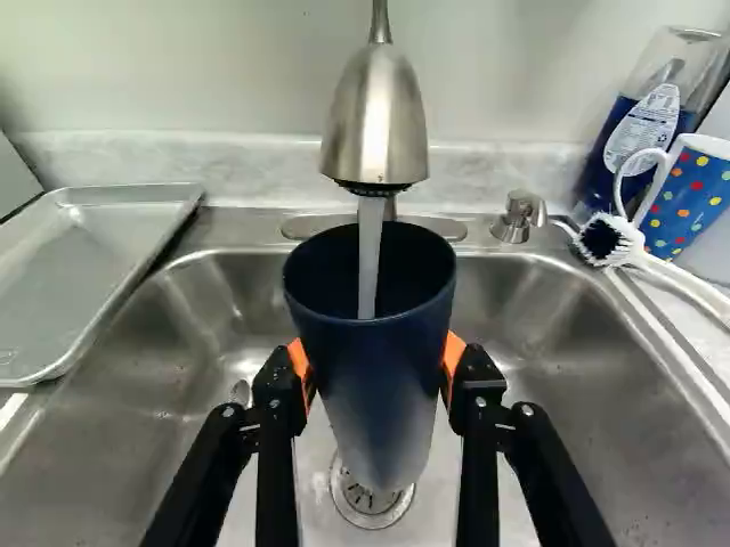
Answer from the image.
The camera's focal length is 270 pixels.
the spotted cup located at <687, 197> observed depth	0.293 meters.
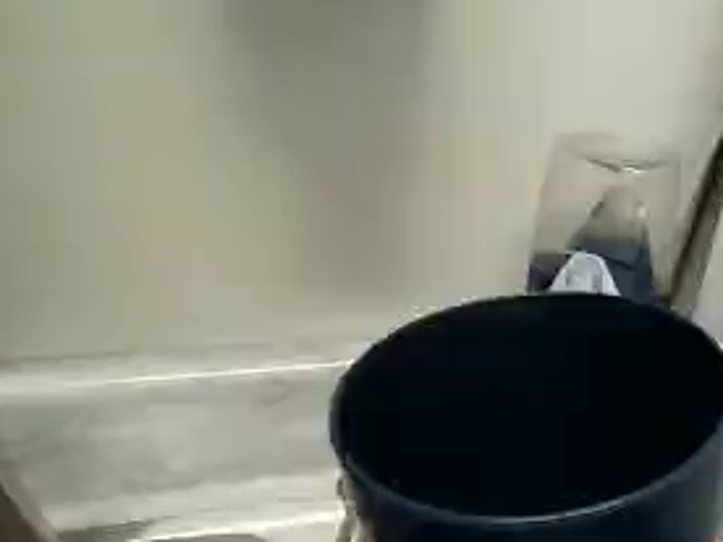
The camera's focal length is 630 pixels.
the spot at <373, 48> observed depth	0.384 meters.
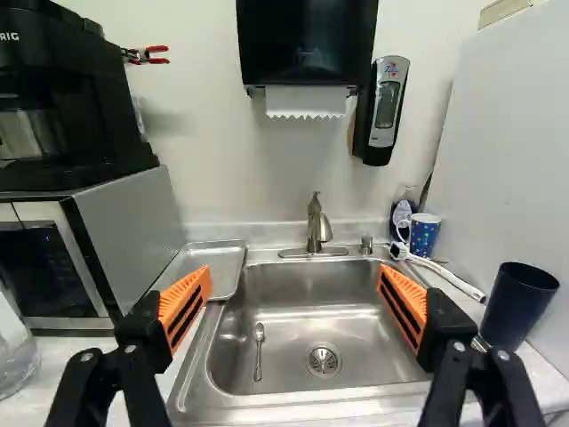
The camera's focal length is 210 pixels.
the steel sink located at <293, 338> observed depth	0.700 meters.
